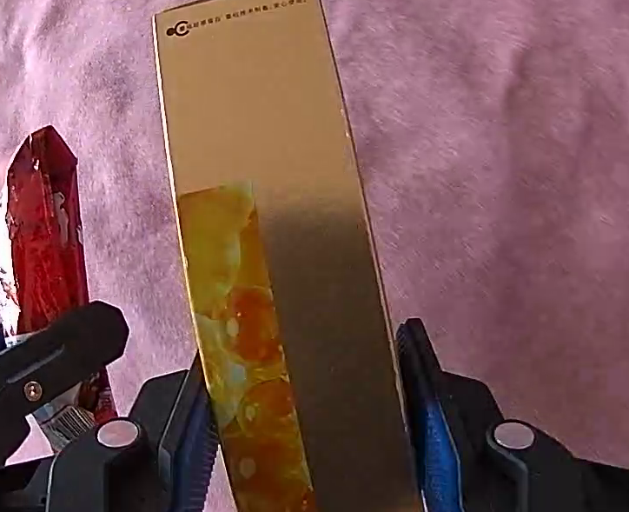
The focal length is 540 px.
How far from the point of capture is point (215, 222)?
0.096m

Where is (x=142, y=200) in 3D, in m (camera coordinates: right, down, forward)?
(-0.074, -0.023, 0.221)

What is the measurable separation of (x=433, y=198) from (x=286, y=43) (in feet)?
0.281

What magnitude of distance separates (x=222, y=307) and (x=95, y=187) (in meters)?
0.168

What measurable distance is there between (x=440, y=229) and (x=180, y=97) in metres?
0.098

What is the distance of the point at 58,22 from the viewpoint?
23.9cm

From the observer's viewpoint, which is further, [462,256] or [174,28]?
[462,256]

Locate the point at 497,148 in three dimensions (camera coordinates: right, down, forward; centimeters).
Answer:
(5.6, -3.2, 15.5)

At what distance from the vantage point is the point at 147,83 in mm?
213

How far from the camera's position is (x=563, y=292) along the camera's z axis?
0.151 meters

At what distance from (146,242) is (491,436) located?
7.07 inches

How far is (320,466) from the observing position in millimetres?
94

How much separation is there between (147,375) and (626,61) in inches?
8.98

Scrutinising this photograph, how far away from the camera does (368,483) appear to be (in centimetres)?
9.4

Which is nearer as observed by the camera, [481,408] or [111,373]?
[481,408]

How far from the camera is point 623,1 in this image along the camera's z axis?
0.131m

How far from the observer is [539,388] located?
0.156 m

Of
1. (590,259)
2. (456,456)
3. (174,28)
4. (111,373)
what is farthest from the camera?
(111,373)

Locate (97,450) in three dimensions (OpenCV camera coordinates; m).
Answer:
(-0.033, 0.031, 0.075)

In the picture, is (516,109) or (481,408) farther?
(516,109)

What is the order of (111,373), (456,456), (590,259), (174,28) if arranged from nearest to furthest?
(456,456), (174,28), (590,259), (111,373)

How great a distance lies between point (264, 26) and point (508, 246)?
0.332 feet

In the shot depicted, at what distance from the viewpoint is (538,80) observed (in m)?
0.147
